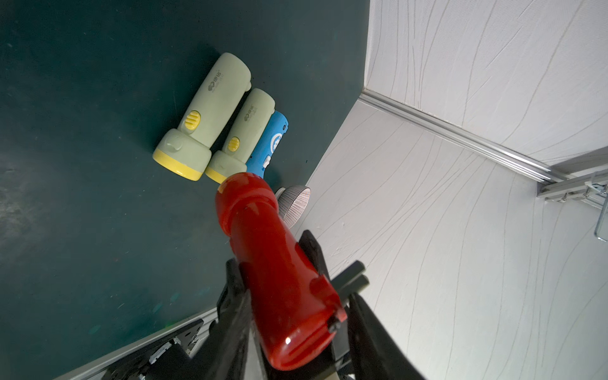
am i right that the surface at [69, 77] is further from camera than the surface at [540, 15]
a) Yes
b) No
b)
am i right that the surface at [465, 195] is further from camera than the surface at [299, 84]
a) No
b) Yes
b)
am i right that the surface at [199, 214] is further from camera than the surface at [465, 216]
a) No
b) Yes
a)
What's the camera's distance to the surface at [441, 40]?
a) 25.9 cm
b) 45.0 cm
b)
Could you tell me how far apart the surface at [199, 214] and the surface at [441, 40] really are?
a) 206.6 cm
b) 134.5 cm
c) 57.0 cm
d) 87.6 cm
c)
